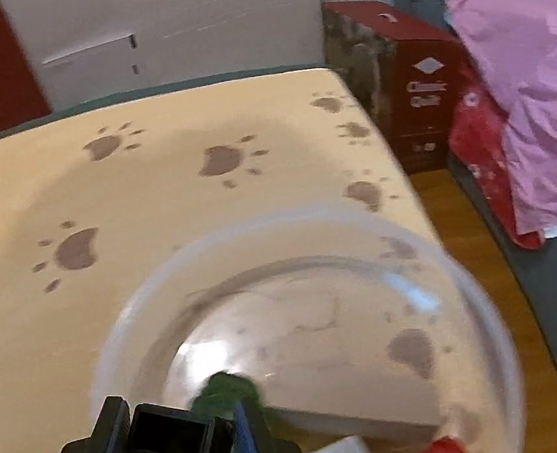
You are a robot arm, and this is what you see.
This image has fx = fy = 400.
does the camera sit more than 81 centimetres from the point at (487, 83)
yes
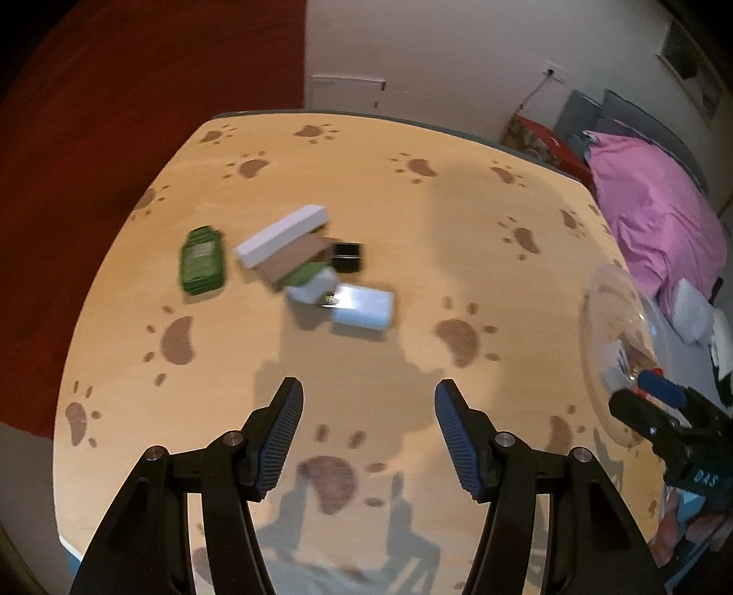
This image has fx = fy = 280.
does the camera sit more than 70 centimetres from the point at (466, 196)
no
